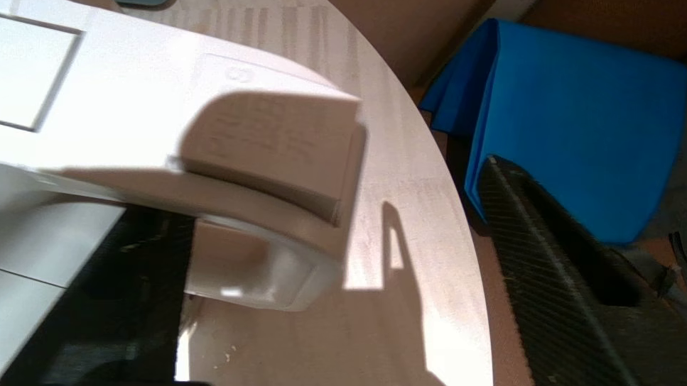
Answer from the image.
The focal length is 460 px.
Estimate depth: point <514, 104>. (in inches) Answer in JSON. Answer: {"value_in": 19.7}
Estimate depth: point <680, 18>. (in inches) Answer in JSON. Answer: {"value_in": 21.1}
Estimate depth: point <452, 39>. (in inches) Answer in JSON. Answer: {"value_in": 25.0}
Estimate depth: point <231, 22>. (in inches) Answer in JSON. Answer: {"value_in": 11.3}
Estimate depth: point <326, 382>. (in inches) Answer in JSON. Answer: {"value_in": 8.6}
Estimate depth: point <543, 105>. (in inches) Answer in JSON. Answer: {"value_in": 20.3}
